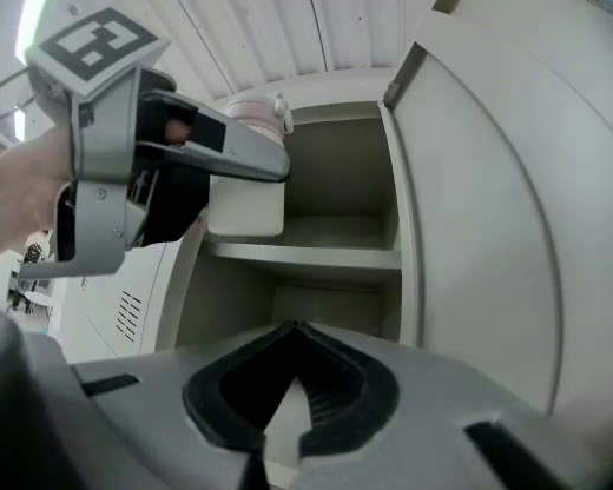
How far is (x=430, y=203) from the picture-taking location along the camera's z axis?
0.132m

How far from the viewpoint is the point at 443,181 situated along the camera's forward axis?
0.118m

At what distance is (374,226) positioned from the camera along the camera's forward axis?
538mm

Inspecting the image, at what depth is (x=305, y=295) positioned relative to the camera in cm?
53.4

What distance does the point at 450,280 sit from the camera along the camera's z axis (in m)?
0.102

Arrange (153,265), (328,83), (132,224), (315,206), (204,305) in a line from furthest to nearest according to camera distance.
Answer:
(328,83)
(315,206)
(204,305)
(153,265)
(132,224)

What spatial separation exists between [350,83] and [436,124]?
3.496 feet

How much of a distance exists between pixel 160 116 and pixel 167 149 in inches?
0.82

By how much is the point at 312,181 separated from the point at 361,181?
10.9 centimetres

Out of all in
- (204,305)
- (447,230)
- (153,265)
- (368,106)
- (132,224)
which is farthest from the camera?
(204,305)

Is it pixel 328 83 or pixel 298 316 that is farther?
pixel 328 83

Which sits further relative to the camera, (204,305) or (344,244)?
(344,244)

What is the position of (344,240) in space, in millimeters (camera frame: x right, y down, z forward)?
(120, -13, 550)

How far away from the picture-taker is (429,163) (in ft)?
0.441

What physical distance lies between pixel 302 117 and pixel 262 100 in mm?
150

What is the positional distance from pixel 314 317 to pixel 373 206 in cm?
35.6

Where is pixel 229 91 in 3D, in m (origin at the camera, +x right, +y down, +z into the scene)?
(-0.594, -1.211, 1.045)

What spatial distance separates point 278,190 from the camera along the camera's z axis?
0.141 meters

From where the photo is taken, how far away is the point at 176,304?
18.0 cm

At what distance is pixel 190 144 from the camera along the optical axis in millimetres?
75

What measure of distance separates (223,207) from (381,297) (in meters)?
0.472

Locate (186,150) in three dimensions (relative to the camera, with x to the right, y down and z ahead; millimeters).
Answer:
(-63, -50, 75)

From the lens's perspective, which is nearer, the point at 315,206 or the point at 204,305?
the point at 204,305
